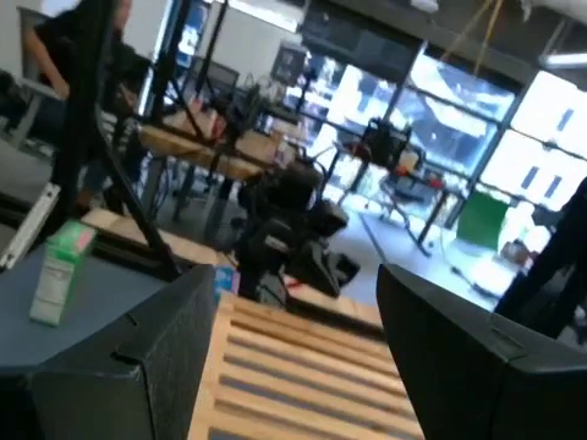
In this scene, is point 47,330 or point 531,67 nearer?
point 47,330

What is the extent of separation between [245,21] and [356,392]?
4.083 m

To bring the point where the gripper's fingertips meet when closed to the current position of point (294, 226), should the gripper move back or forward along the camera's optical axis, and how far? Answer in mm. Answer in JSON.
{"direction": "forward", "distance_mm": 465}

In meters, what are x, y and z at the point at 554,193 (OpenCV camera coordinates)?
(3.072, -0.311, 4.867)

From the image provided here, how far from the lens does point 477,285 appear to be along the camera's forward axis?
12.832 ft

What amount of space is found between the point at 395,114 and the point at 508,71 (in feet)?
4.227

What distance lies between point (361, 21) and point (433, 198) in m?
2.070

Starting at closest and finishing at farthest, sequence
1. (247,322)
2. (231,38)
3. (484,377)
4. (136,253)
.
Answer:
1. (484,377)
2. (247,322)
3. (136,253)
4. (231,38)

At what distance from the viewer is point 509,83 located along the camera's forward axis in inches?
176.81

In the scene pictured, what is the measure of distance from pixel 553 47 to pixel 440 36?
1.224 meters

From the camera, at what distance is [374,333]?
798 millimetres

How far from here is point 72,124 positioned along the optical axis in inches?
24.06

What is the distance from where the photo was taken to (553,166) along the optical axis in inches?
187.75

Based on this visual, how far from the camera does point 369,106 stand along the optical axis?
4394 mm

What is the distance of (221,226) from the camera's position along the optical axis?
2652 mm

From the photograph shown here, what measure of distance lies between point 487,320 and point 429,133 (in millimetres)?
4851

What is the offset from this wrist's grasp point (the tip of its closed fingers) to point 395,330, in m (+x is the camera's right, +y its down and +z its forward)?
(0.022, 0.010, -0.009)

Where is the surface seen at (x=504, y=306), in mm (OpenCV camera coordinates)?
(1760, 722, 3439)

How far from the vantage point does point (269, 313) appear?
0.441 meters

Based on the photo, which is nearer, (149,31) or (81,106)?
(81,106)

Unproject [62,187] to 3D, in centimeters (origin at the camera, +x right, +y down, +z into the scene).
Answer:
(-39.2, -5.5, 64.8)

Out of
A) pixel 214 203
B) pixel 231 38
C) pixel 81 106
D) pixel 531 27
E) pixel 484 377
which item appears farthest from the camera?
pixel 531 27

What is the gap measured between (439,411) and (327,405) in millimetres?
293

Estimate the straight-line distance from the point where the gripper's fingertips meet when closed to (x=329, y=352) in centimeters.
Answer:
33.4

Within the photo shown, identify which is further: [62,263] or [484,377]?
[62,263]

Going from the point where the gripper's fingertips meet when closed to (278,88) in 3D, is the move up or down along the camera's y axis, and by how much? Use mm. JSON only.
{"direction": "up", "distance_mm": 979}

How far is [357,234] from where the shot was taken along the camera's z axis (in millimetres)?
3984
